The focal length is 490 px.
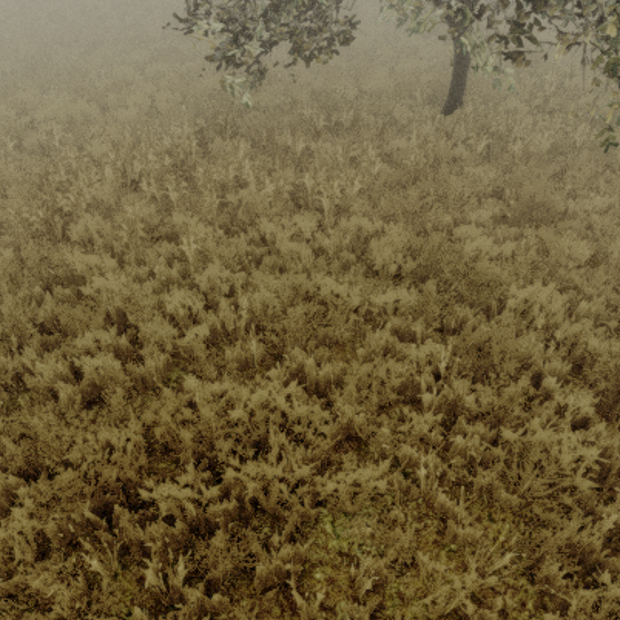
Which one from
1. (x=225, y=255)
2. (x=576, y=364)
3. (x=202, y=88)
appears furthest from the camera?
(x=202, y=88)

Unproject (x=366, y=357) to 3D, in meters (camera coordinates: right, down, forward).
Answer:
(0.59, 0.53, 5.38)

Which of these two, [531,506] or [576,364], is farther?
[576,364]

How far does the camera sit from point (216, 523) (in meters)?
3.64

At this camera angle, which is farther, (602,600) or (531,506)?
(531,506)

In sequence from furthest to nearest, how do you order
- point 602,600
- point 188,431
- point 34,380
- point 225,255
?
point 225,255, point 34,380, point 188,431, point 602,600

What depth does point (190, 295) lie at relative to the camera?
18.8ft

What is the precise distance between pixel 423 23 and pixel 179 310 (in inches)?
254

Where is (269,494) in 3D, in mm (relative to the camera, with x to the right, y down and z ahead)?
(-322, 1431, 3651)

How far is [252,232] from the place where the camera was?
707 centimetres

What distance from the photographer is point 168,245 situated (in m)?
6.80

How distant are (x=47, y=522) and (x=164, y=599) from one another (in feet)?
3.39

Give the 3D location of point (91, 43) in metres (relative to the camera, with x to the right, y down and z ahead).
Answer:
(-7.55, -8.99, 17.66)

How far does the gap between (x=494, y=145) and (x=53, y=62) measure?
1439 cm

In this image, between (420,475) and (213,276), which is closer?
(420,475)

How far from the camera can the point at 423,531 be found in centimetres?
344

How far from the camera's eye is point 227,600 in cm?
310

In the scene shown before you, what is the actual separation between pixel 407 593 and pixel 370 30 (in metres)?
19.6

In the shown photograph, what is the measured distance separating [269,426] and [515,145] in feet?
23.6

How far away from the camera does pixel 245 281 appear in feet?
21.5

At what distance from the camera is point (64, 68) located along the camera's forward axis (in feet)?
50.0

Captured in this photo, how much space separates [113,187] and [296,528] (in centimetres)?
602

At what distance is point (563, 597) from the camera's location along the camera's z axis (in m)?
3.13
